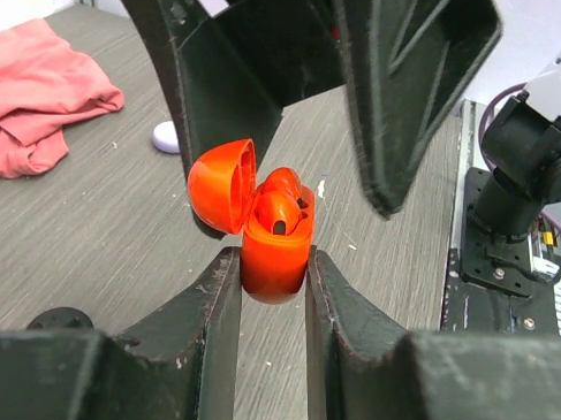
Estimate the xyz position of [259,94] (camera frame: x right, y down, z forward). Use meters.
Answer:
(-0.009, -0.049, 0.191)

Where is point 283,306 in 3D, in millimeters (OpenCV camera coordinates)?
(3, 84, 396)

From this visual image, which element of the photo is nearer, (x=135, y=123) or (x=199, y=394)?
(x=199, y=394)

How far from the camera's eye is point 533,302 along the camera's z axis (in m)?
0.437

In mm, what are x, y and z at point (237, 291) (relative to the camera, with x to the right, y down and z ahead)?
(-13, 24, 134)

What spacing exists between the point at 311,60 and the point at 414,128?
0.072 meters

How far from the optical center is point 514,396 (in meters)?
0.032

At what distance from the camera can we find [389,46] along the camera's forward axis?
118mm

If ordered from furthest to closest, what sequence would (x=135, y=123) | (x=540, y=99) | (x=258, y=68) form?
(x=135, y=123) > (x=540, y=99) > (x=258, y=68)

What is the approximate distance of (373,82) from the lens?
11.1 centimetres

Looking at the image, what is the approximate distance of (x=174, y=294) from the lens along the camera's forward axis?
1.275 ft

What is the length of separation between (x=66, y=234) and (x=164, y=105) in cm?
25.0

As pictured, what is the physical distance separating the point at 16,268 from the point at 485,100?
70.2 centimetres

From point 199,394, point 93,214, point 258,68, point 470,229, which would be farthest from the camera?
point 470,229

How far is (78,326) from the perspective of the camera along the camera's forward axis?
13.05 inches

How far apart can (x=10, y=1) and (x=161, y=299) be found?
2.043ft

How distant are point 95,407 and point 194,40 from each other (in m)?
0.149

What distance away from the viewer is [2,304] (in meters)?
0.356

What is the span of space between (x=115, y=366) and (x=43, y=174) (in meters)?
0.493

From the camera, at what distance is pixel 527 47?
65.6cm

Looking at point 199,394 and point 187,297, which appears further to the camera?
point 187,297

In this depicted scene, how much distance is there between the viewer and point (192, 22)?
0.166 meters

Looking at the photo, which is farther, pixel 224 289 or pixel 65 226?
pixel 65 226
